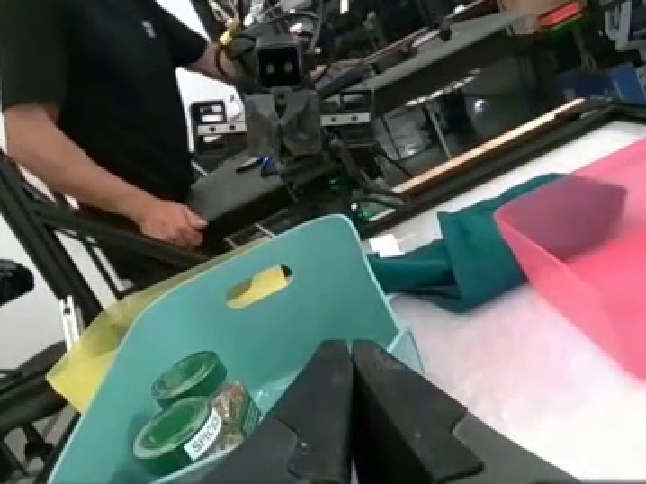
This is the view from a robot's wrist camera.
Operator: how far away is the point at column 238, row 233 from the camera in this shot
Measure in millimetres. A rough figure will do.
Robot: About 1107mm.
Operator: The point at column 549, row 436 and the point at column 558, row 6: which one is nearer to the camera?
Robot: The point at column 549, row 436.
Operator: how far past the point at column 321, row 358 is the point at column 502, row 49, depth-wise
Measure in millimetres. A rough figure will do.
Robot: About 895mm.
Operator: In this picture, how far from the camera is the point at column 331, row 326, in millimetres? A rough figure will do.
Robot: About 493mm.
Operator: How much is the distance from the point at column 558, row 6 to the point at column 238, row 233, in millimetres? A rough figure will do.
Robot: About 1988mm.
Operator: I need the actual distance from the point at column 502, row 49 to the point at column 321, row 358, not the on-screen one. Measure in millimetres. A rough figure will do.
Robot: About 1001mm.
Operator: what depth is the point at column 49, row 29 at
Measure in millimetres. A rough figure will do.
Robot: About 921mm.
